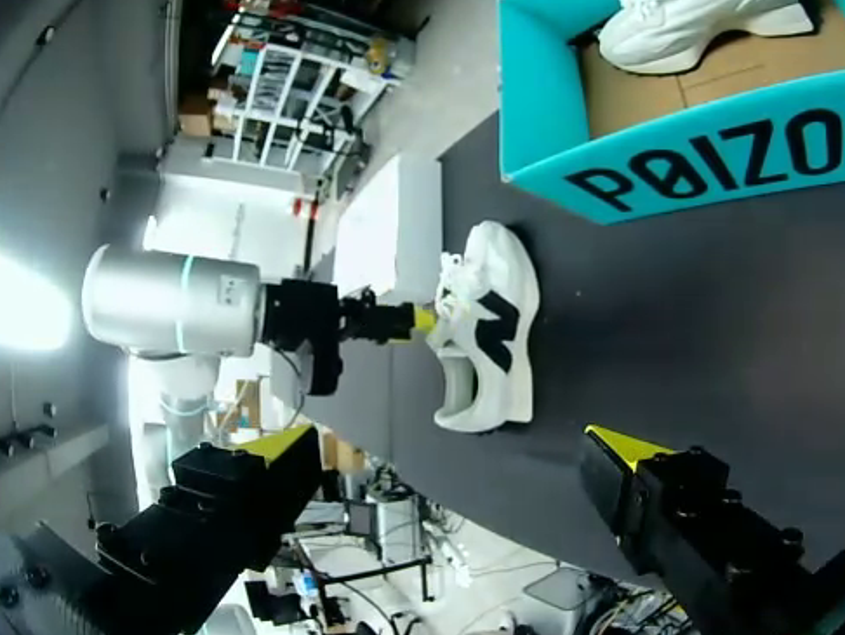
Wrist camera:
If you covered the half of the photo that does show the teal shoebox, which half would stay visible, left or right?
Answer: left
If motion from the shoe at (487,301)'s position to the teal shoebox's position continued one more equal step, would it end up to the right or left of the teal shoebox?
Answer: right
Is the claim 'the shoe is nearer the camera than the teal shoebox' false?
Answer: yes
